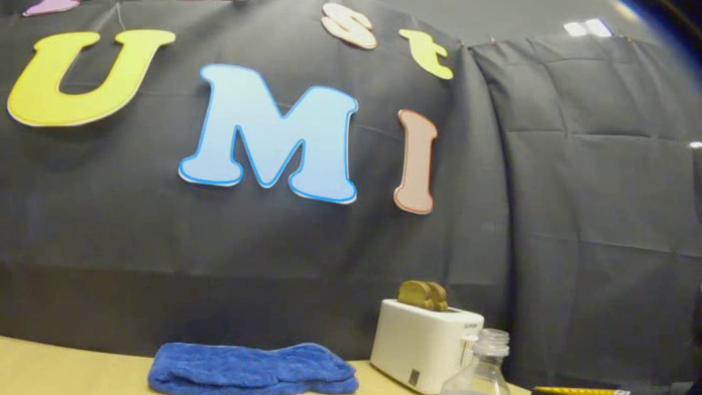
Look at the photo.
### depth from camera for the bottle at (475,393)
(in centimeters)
20.7 cm.

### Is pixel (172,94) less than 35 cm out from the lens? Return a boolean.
False

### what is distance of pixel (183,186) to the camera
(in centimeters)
56.8 cm.

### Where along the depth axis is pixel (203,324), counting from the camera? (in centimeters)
53.0 cm.

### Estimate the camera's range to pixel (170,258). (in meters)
0.526 m.

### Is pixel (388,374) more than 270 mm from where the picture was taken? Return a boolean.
True

